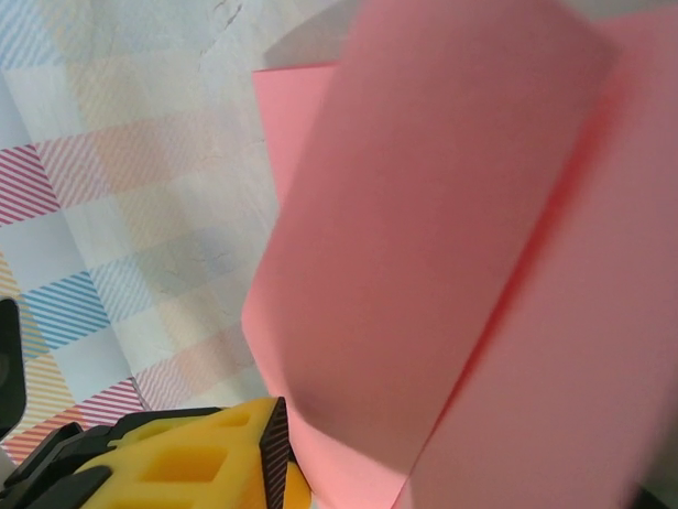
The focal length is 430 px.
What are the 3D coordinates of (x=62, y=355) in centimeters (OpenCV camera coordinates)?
(-37.4, 13.6, 57.5)

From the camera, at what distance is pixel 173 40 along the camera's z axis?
125 millimetres

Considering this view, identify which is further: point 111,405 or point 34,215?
point 111,405

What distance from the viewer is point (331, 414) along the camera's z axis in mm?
101

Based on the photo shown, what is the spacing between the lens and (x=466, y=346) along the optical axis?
72 millimetres

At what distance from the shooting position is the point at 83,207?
1.245ft

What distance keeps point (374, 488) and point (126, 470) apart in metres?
0.063

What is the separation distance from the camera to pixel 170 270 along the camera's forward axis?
22.5 cm

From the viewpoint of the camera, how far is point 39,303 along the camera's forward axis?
551 mm

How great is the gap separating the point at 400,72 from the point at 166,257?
7.34 inches

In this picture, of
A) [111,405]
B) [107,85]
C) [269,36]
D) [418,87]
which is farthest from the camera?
[111,405]

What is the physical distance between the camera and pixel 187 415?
161 millimetres

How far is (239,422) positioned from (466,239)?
5.2cm

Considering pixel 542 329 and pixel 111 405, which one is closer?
pixel 542 329

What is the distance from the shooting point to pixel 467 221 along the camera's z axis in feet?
0.213

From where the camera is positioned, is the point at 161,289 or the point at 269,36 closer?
the point at 269,36

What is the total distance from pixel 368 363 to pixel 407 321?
0.015m

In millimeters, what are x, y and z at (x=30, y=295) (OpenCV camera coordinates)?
(-396, 53, 544)

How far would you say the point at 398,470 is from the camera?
0.096 meters

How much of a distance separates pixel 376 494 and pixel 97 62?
0.664 ft

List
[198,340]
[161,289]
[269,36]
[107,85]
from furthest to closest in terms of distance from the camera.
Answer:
[161,289] → [198,340] → [107,85] → [269,36]

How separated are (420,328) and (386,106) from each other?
3.8 cm

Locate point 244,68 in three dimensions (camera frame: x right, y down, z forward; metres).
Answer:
(-0.022, -0.044, 0.102)
